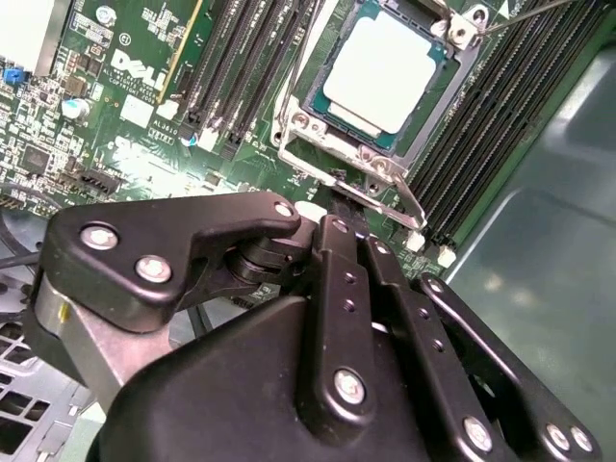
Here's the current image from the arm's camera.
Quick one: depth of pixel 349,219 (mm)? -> 141 mm
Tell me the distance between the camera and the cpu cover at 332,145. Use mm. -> 189 mm
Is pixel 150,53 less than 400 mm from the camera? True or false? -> true
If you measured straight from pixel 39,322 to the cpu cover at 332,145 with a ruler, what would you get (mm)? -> 145 mm
